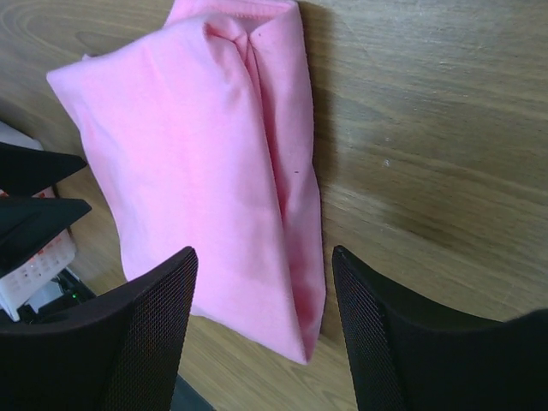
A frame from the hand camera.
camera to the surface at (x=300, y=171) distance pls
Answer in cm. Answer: about 16.2 cm
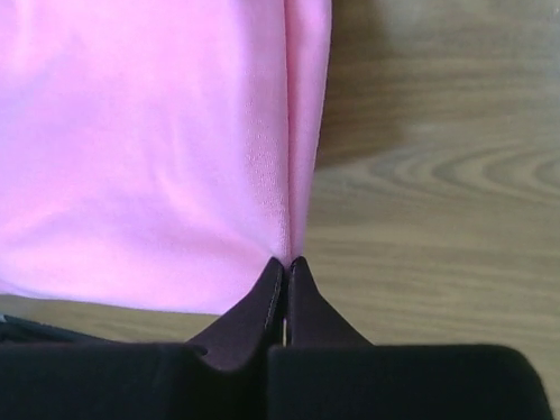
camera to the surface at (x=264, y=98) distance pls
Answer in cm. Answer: about 15.6 cm
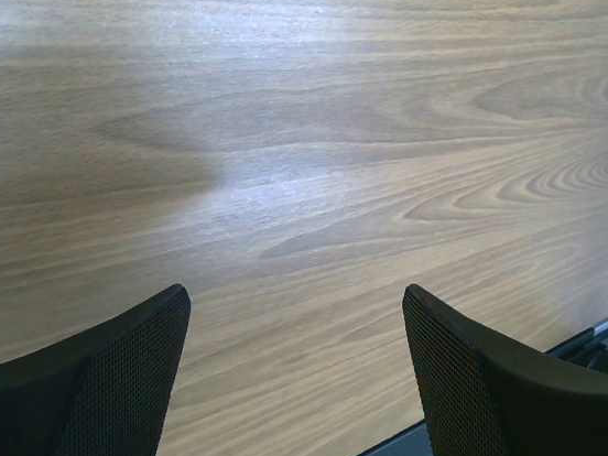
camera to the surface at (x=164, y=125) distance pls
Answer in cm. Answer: about 17.7 cm
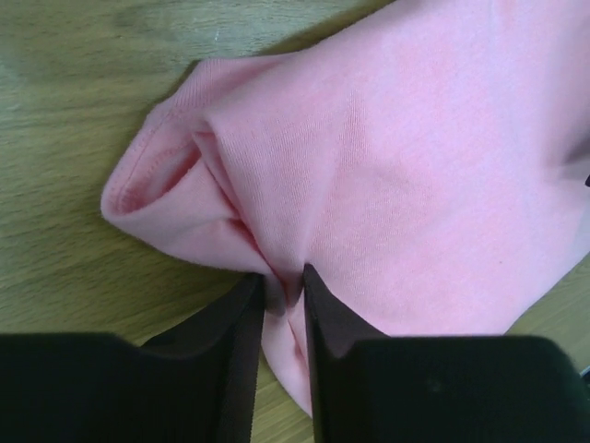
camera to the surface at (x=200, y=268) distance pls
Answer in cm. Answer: about 13.8 cm
